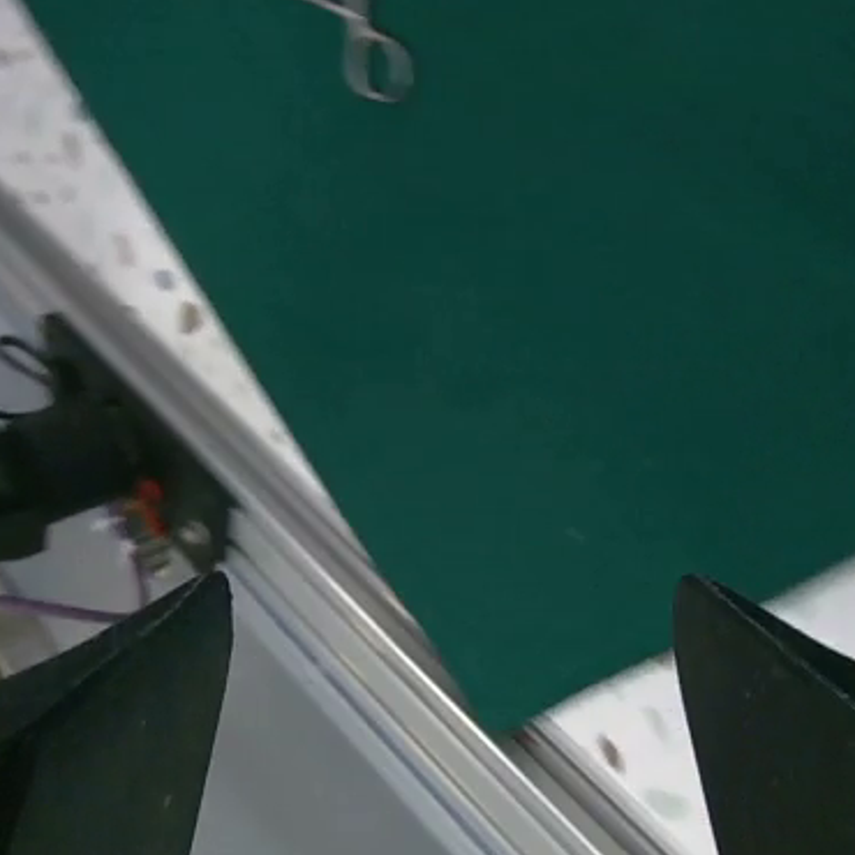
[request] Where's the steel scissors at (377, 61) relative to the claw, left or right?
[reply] Left
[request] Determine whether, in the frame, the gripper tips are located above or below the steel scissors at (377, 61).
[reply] Below
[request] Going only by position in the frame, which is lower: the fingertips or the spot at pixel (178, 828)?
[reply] The spot at pixel (178, 828)
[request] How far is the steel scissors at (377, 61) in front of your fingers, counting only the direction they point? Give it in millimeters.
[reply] 217 mm
